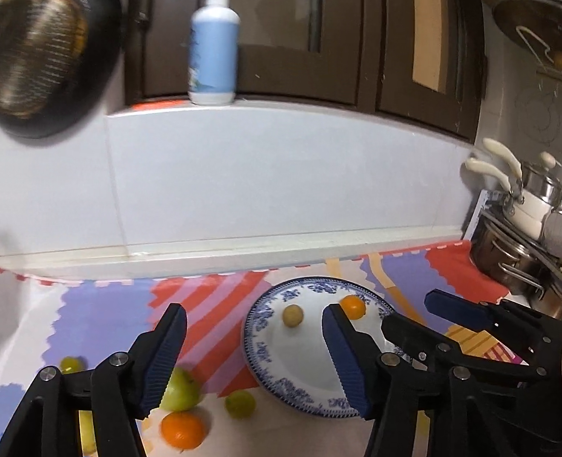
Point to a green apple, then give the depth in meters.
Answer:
[181, 391], 0.186 meters

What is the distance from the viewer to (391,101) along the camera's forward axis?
16.11 inches

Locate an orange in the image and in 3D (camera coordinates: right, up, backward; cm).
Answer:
(183, 430), at (-7.6, -16.7, -15.8)

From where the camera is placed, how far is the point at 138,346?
0.077 metres

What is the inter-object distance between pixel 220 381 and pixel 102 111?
338mm

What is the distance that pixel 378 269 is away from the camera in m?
0.442

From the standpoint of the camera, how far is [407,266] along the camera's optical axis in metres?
0.456

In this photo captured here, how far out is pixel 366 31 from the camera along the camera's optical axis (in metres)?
0.332

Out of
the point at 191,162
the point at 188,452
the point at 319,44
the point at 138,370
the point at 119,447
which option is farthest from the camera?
the point at 319,44

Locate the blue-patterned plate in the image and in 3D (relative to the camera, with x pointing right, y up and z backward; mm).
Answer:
[257, 352], at (-24, -138, -268)

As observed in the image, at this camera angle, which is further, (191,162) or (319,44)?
(319,44)

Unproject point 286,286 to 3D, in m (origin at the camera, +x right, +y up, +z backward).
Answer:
(0.008, -0.083, -0.369)

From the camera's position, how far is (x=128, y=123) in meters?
0.254

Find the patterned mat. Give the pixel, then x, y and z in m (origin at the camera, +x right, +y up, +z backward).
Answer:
(108, 314), at (-0.231, -0.115, -0.285)

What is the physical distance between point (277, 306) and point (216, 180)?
0.185 metres

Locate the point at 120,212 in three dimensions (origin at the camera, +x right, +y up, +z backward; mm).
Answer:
(-214, 25, -305)

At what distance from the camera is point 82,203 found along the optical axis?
10.95 inches

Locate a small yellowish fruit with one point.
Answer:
(292, 316)

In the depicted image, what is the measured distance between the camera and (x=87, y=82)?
0.629 ft

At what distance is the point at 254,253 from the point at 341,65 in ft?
1.089

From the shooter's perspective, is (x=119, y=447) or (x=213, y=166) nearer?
(x=119, y=447)

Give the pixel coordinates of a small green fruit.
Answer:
[240, 404]

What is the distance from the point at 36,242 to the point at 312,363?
0.435m
